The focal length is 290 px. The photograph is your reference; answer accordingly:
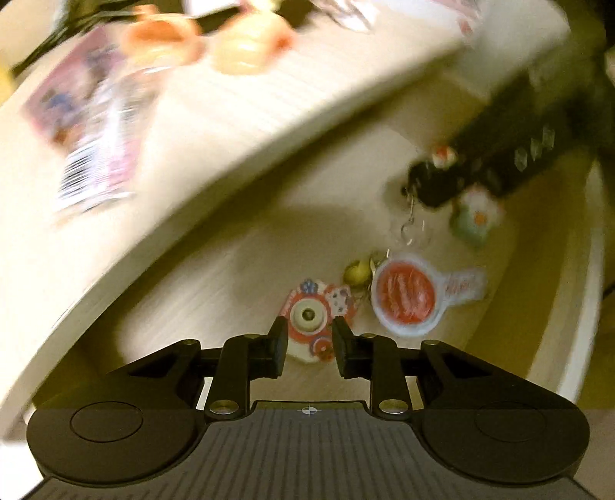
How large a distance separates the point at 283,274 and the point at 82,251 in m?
0.14

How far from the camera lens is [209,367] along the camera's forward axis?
87 mm

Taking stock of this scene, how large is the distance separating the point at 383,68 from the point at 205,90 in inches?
4.57

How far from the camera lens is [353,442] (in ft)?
0.16

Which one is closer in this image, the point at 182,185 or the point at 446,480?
the point at 446,480

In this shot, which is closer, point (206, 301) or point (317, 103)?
point (317, 103)

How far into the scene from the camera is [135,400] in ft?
0.18

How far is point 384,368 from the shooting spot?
0.08 meters

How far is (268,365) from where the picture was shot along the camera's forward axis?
3.77 inches

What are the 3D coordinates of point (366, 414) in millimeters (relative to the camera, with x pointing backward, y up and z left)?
(-58, -36, -13)

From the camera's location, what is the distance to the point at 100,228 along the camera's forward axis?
10.0cm

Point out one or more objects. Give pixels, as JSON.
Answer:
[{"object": "red-and-white cartoon toy", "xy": [311, 319]}, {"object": "green-and-white soft toy", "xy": [474, 215]}, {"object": "yellow bell", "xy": [357, 271]}]

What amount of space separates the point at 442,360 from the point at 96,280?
0.13 meters

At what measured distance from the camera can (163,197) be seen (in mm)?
107

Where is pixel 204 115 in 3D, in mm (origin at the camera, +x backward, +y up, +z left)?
(-130, 74, 55)

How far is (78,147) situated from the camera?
12.2cm

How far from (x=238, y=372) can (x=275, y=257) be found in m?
0.14

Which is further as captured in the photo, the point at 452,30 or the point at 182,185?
the point at 452,30
